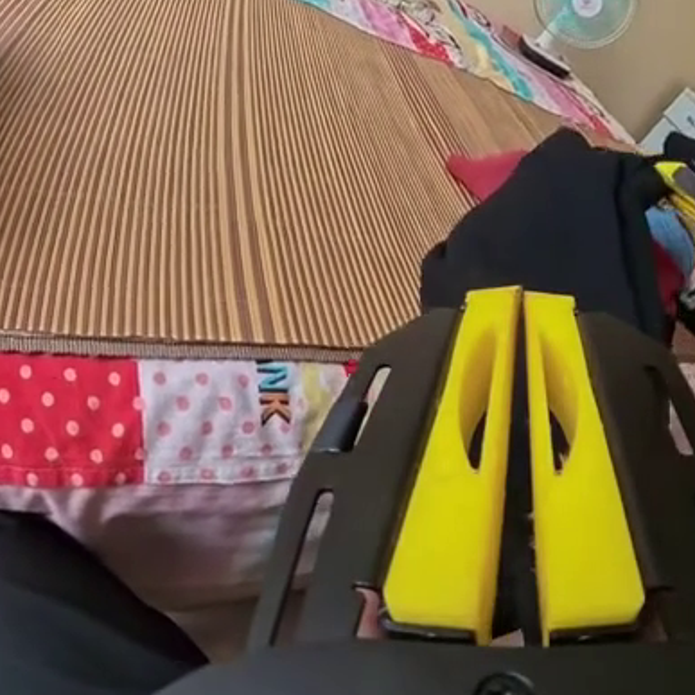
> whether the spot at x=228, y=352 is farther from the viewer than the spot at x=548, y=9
no
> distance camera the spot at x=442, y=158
33.3 inches
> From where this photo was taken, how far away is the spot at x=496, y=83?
50.3 inches
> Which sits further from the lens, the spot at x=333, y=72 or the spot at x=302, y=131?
the spot at x=333, y=72
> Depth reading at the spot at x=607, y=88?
83.6 inches
